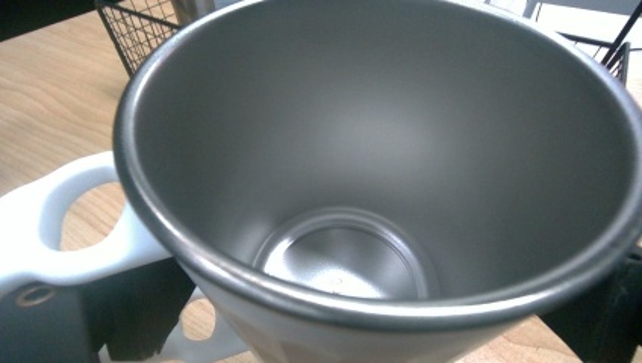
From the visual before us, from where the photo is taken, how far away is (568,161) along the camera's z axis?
0.226 ft

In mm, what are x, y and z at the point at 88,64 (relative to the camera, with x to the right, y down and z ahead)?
(-264, -133, 372)

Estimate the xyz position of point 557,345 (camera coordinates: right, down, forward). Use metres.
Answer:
(0.116, 0.080, 0.159)

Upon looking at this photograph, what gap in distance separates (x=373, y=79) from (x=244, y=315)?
7.6 cm

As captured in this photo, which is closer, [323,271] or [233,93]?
[233,93]

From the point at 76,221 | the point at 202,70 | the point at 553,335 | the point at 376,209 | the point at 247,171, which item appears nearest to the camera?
the point at 202,70

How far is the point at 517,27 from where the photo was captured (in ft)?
0.247

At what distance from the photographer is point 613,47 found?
0.207 meters

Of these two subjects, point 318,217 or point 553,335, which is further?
point 553,335

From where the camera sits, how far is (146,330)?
6.6 centimetres

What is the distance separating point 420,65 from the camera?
0.304 feet

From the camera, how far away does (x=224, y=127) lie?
87 millimetres

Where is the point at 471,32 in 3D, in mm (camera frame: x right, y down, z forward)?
(38, -37, 82)

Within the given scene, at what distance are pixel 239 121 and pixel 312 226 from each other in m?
0.048

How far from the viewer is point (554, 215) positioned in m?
0.069

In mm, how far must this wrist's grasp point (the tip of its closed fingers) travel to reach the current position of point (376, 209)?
13

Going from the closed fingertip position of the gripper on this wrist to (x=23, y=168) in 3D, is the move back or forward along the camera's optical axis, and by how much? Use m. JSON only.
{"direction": "forward", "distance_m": 0.140}

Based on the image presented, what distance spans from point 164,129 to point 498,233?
85 mm

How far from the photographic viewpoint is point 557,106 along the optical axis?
72 millimetres

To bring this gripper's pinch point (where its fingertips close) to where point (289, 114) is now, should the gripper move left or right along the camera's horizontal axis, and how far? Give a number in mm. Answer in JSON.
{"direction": "left", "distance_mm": 18}

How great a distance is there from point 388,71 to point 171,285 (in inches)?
3.12

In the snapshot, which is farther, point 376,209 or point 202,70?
point 376,209

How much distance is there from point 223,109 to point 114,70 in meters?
0.358

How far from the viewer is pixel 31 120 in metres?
0.298

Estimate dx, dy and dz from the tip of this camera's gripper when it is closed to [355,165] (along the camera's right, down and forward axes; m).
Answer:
(0.003, -0.012, 0.000)

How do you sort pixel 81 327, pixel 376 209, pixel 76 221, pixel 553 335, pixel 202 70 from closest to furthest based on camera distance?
pixel 81 327, pixel 202 70, pixel 376 209, pixel 553 335, pixel 76 221

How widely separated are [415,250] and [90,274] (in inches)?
3.58
